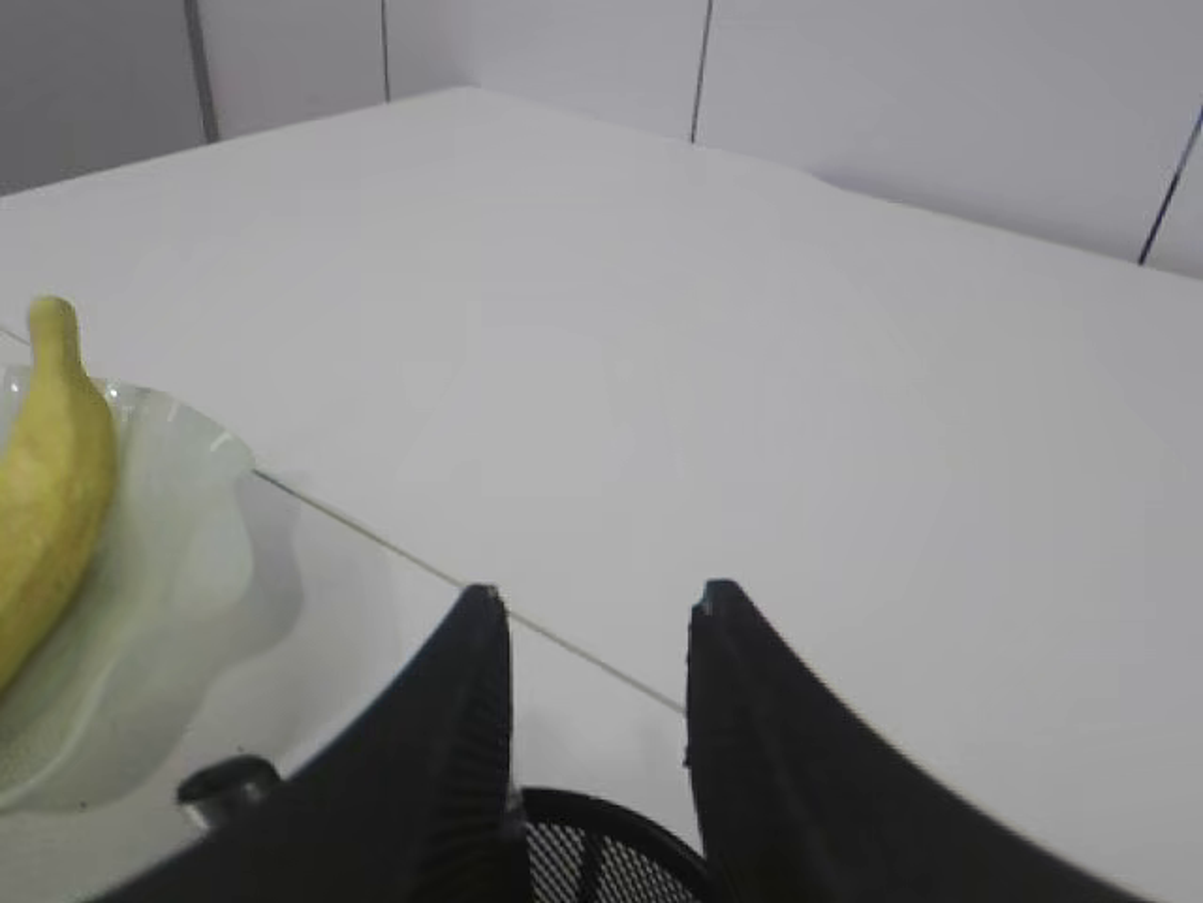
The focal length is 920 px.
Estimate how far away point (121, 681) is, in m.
0.281
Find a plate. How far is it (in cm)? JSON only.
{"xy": [170, 602], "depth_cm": 32.2}
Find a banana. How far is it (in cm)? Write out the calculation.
Location: (47, 490)
Edge pixels: (59, 298), (59, 619)
Size in the image = 619 - 298 = 321 px
True size ≈ 11.8 cm
Distance from the camera = focal length * true size / size in the image = 920 * 11.8 / 321 = 33.8 cm
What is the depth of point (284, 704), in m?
0.315
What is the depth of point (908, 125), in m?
0.784
